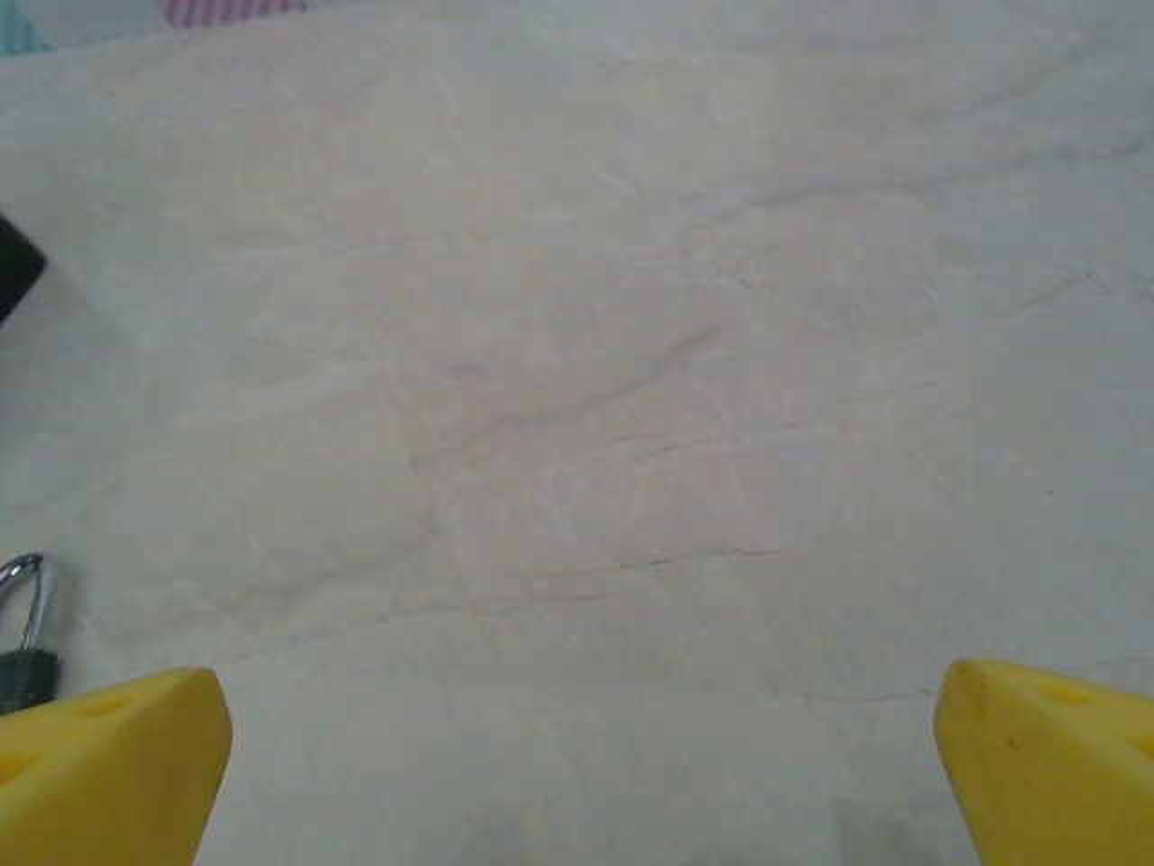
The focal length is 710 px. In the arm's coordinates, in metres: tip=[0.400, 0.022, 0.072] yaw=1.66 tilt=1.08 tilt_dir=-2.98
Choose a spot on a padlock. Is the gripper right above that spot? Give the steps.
Padlock: at (29, 668)
Where the gripper would land: (624, 781)
Offset right in the image ≈ -0.142 m
Offset up in the image ≈ 0.028 m
Image right, in the arm's axes = (cos(yaw), sin(yaw)) = (cos(1.66), sin(1.66)) = (-0.089, 0.996)
Image up, in the arm's axes = (-sin(yaw), cos(yaw)) = (-0.996, -0.089)
Move = offset right × image right + offset up × image up = -0.142 × (-0.089, 0.996) + 0.028 × (-0.996, -0.089) = (-0.015, -0.144) m
Goal = tip + move = (0.400, 0.022) + (-0.015, -0.144) = (0.385, -0.122) m
Length of the move = √((-0.015)² + (-0.144)²) = 0.145 m
Lined up (within 0.02 m)? 0.145 ≥ 0.02, so no
